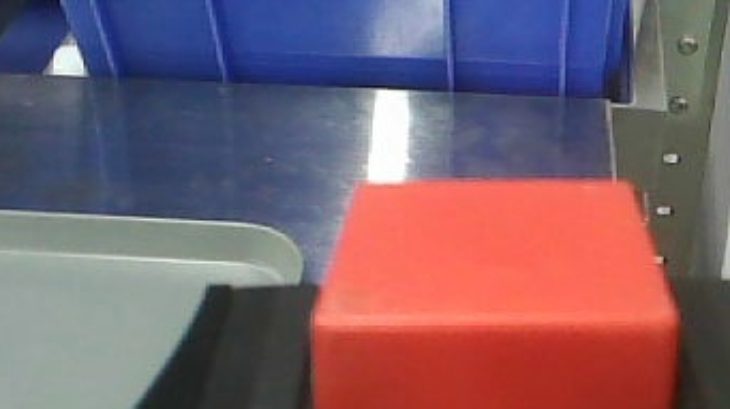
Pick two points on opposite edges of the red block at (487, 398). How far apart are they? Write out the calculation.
True span ~ 3.1 cm
Edges: (315, 398), (671, 398)
Span in pixels = 671 - 315 = 356 px
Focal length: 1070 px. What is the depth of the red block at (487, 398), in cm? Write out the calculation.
Distance from the camera = focal length * true span / span in pixels = 1070 * 3.1 / 356 = 9.3 cm
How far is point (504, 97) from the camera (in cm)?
60.1
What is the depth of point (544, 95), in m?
0.614
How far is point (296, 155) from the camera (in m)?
0.552
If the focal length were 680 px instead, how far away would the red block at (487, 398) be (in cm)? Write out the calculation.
Distance from the camera = focal length * true span / span in pixels = 680 * 3.1 / 356 = 5.9 cm
